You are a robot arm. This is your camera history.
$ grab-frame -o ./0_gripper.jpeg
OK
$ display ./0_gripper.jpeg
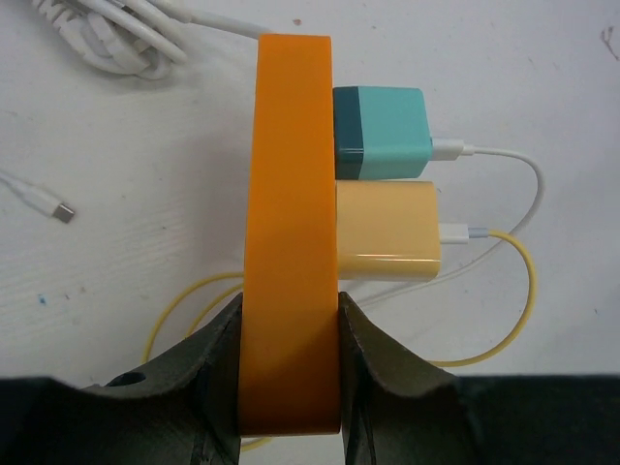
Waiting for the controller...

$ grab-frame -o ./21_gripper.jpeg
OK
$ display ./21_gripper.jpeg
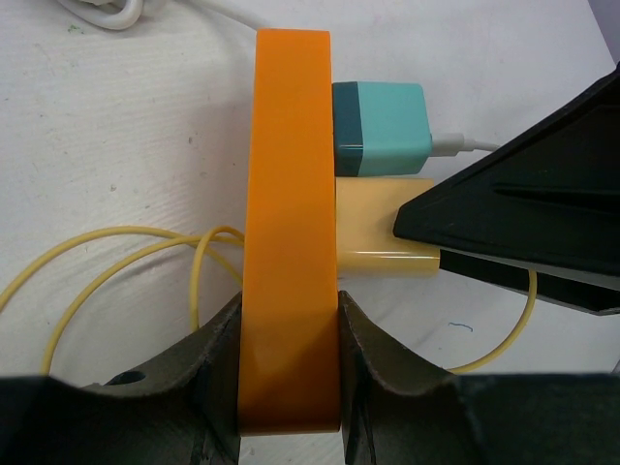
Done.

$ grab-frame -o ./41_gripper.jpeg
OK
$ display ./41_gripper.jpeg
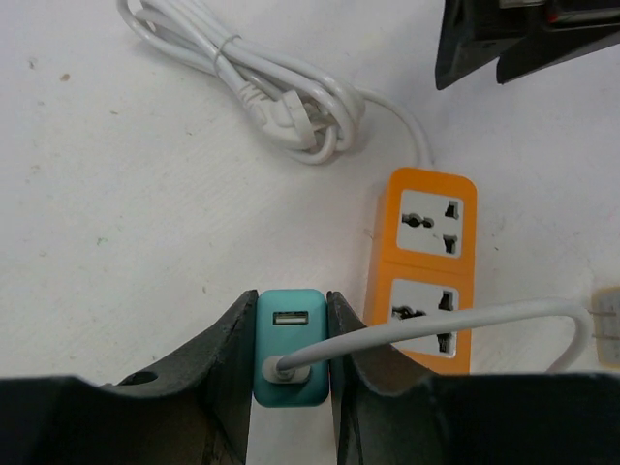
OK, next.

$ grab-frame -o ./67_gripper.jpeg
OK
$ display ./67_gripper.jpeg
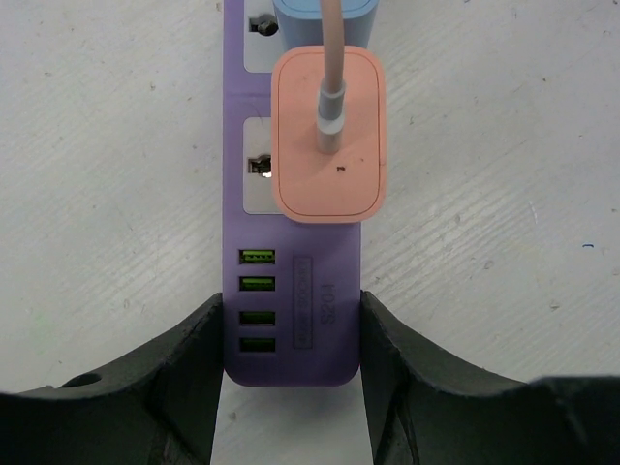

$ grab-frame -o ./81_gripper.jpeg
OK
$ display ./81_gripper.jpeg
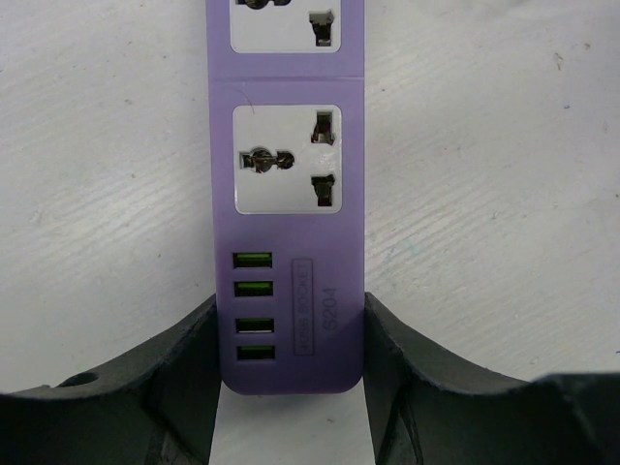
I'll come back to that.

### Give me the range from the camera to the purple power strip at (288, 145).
Depth: 11.8 cm.

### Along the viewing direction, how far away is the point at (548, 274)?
Estimated at 17.1 cm.

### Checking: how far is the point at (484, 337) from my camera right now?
The camera is 16.9 cm from the point at (484, 337).

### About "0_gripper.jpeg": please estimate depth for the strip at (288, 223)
Maybe 12.8 cm.

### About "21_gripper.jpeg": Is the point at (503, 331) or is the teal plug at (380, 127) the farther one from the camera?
Farther: the point at (503, 331)

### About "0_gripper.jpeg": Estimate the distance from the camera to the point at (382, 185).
Depth: 15.9 cm.

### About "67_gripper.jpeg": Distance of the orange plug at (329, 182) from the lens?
Its depth is about 8.9 cm.

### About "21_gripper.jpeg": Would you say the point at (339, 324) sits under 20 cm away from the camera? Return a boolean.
true

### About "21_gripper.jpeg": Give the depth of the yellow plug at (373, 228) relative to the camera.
About 15.1 cm.

